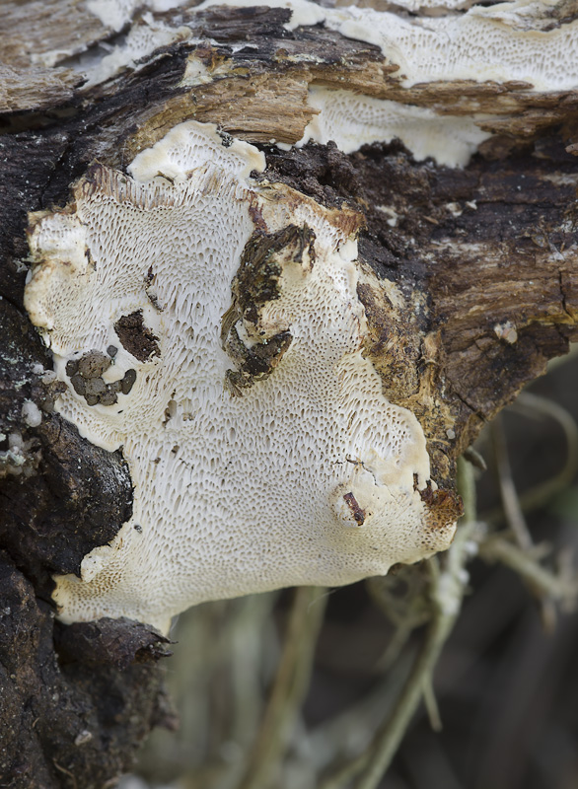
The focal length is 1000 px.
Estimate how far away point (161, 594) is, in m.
0.076
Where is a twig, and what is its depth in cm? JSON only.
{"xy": [509, 486], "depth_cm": 12.1}
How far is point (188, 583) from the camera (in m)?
0.077
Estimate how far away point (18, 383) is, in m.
0.067
